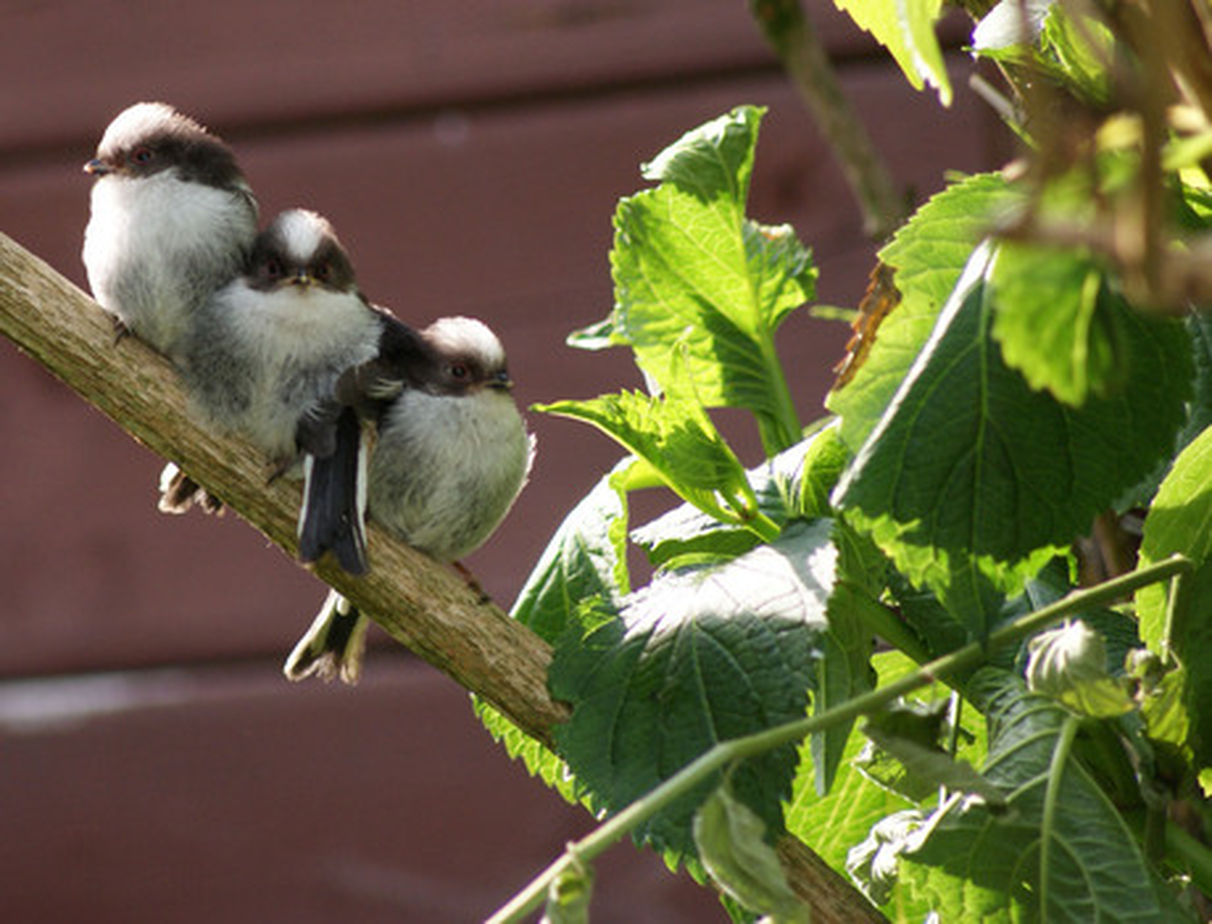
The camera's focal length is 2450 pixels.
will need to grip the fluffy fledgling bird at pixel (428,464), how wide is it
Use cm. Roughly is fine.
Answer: About 6 cm, judging by the image.
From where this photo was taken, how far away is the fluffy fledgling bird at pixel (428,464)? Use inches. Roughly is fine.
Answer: Depth: 26 in.
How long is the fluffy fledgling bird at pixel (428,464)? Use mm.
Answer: My estimate is 105 mm.
